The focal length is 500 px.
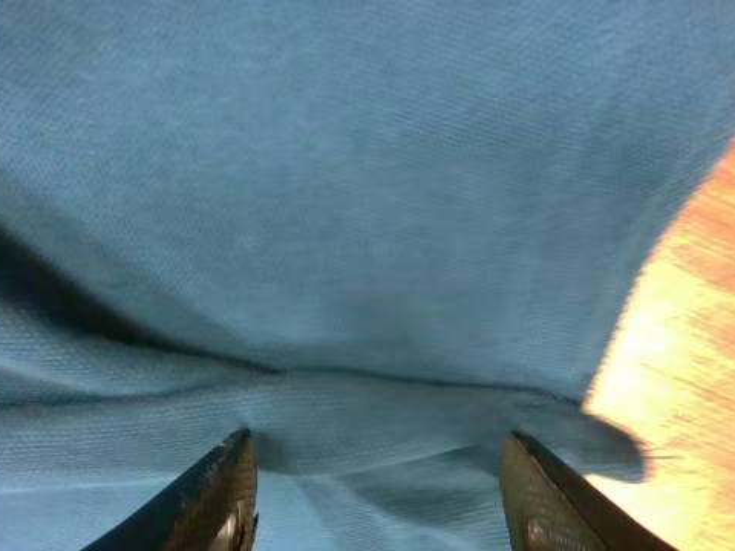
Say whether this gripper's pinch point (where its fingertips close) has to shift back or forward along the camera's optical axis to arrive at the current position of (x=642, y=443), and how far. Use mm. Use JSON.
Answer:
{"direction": "forward", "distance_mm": 23}

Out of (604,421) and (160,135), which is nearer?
(160,135)

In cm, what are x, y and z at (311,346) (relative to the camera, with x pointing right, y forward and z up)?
(-1.1, 10.3, -1.5)

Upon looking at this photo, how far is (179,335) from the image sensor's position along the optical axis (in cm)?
10.2

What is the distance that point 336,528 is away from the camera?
0.116 meters

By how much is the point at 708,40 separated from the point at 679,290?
2.04 inches

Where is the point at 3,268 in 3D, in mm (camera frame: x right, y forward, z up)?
(-68, 95, 1)

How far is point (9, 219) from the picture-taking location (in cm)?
9.4

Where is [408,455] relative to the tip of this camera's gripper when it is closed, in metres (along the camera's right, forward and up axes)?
(0.005, 0.014, -0.005)

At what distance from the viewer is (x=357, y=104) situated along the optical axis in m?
0.093

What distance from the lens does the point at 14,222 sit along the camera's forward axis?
9.4 cm

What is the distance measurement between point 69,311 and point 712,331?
13.9 cm

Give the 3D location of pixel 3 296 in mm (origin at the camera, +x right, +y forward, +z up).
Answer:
(-67, 94, -4)

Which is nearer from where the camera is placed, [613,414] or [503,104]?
[503,104]

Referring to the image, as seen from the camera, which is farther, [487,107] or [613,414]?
[613,414]

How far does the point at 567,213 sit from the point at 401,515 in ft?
0.253

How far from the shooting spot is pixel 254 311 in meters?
0.101

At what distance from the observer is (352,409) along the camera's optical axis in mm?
105

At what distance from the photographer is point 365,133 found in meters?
0.094

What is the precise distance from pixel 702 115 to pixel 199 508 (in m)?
0.112

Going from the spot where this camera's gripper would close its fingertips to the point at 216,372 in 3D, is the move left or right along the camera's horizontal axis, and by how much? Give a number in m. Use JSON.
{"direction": "left", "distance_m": 0.035}

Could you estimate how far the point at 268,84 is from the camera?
92 mm

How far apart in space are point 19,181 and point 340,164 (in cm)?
5.8

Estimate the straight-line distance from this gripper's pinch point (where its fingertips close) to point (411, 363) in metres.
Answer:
0.020
